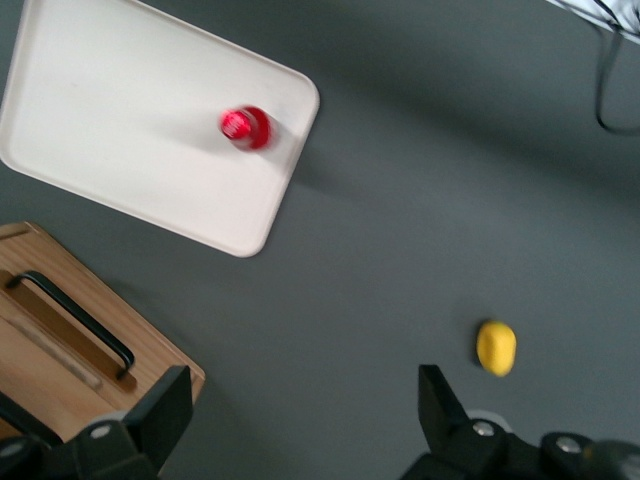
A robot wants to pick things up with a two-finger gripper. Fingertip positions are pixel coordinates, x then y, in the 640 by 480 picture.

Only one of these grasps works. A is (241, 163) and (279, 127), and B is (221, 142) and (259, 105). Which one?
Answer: B

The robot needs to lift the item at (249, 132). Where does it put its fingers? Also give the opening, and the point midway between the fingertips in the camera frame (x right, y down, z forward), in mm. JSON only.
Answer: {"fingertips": [[239, 154], [258, 104]], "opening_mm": 52, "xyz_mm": [-75, -109, 380]}

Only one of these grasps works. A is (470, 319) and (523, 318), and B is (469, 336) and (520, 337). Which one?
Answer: B

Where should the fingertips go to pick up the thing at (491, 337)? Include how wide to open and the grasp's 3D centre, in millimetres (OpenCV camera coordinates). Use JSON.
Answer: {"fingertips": [[469, 347], [518, 341]], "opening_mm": 79, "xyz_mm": [264, 163, 599]}

